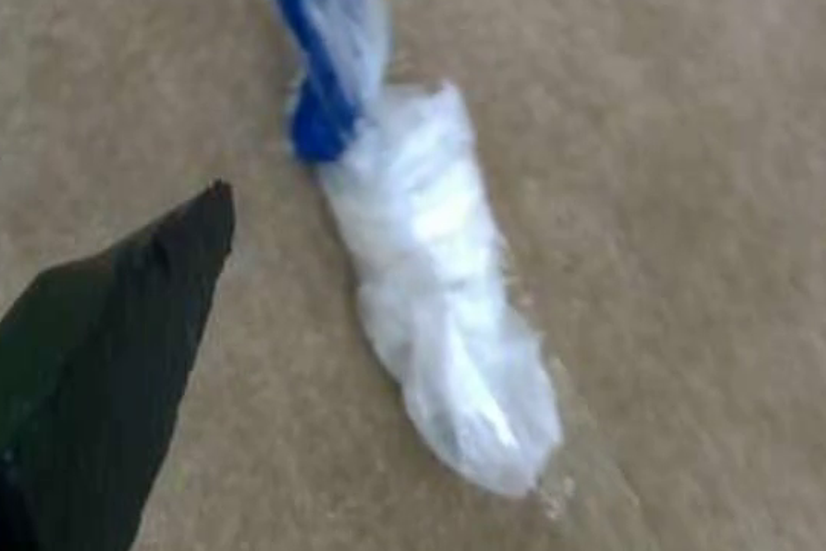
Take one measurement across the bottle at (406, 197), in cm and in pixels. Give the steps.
Physical size ≈ 5.7 cm
Edge pixels: (336, 225), (479, 168)
Size in the image = sqrt((479 - 336)^2 + (225 - 168)^2) = 154 px
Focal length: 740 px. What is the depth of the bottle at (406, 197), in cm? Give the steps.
Distance = focal length * physical size / size in the image = 740 * 5.7 / 154 = 27.4 cm
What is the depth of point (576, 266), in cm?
32.8
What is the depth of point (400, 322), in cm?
27.3
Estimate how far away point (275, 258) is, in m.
0.27
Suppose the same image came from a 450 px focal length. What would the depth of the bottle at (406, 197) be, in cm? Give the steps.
Distance = focal length * physical size / size in the image = 450 * 5.7 / 154 = 16.7 cm
